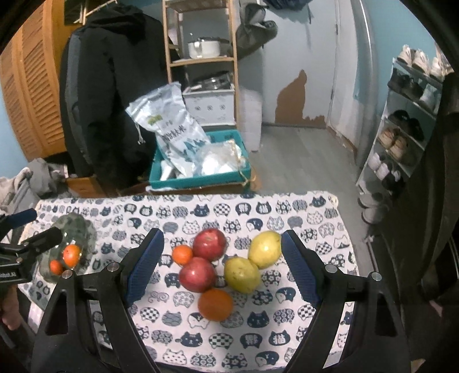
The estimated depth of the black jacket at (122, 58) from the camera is 18.0 in.
